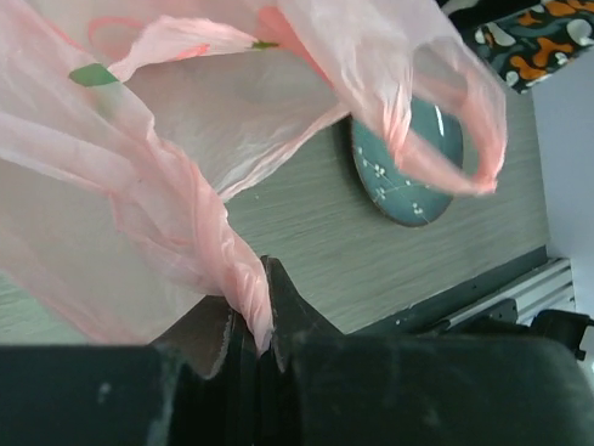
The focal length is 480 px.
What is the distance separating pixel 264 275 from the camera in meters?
0.118

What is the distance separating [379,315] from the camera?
58.7cm

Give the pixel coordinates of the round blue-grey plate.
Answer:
(409, 184)

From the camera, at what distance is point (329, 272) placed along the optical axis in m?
0.537

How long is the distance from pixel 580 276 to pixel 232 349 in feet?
3.197

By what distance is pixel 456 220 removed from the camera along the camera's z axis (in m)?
0.685

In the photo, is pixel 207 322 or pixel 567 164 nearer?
pixel 207 322

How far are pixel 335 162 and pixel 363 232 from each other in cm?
9.1

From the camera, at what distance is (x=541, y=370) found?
34 millimetres

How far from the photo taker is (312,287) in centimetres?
52.1

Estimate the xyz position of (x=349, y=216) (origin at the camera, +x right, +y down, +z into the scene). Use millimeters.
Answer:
(59, -7, 554)

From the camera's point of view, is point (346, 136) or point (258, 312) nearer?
point (258, 312)

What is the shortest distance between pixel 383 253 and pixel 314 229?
115 millimetres

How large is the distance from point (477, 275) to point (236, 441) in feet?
2.337

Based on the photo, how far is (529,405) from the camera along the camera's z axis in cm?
3.2

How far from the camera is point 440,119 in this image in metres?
0.636

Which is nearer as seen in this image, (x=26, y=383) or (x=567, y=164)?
(x=26, y=383)

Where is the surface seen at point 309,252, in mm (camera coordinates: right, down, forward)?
(12, 31, 518)
